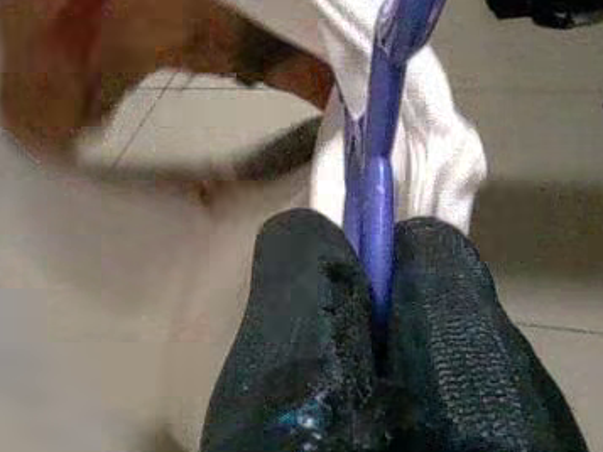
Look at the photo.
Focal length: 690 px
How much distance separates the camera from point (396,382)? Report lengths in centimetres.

6.6 centimetres.

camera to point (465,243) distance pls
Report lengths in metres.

0.084 metres.

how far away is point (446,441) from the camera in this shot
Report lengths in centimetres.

5.8 centimetres.

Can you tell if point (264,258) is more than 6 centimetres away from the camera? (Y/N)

Y.

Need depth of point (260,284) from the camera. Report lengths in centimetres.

7.6 centimetres.

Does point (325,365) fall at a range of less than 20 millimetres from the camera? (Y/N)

N.

